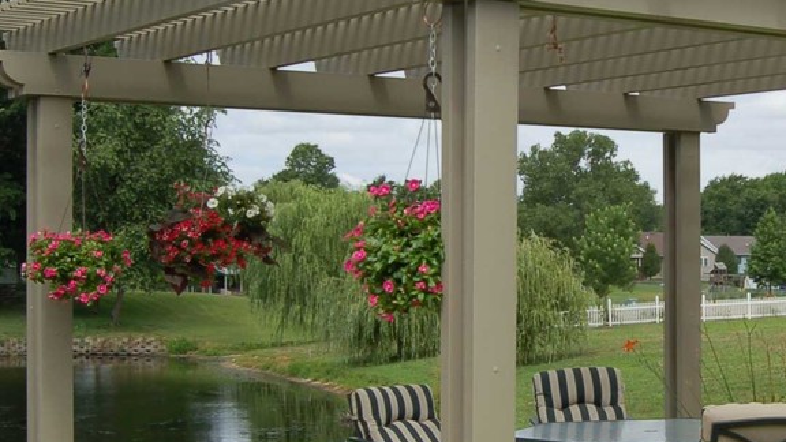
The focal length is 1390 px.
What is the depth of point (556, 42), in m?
5.73
